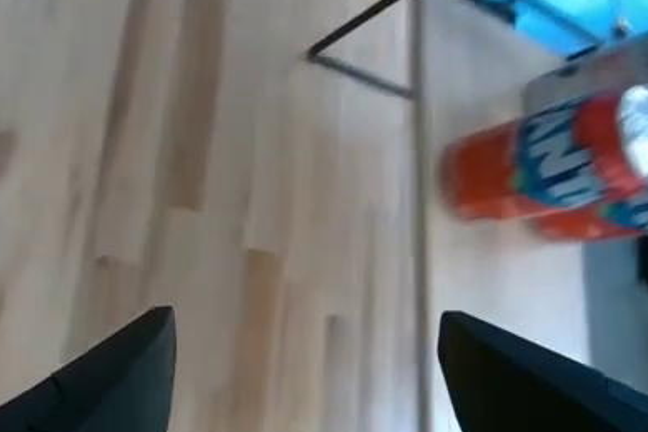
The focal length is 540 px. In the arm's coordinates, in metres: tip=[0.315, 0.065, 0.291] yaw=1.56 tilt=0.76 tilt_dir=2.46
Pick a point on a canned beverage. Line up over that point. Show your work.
Canned beverage: pixel (585, 150)
Going straight down, the gripper lands at: (55, 345)
Error right in the picture ~ 0.223 m
Error up in the picture ~ 0.103 m
Picture right, in the arm's axes = (cos(yaw), sin(yaw)) = (cos(1.56), sin(1.56)) = (0.011, 1.000)
Picture up, in the arm's axes = (-sin(yaw), cos(yaw)) = (-1.000, 0.011)
Move = error right * picture right + error up * picture up = 0.223 * (0.011, 1.000) + 0.103 * (-1.000, 0.011) = (-0.101, 0.224) m
Goal = tip + move = (0.315, 0.065) + (-0.101, 0.224) = (0.214, 0.289) m
Distance to move = sqrt((-0.101)**2 + 0.224**2) = 0.246 m
Already lined up (within 0.02 m)? 0.246 >= 0.02, so no
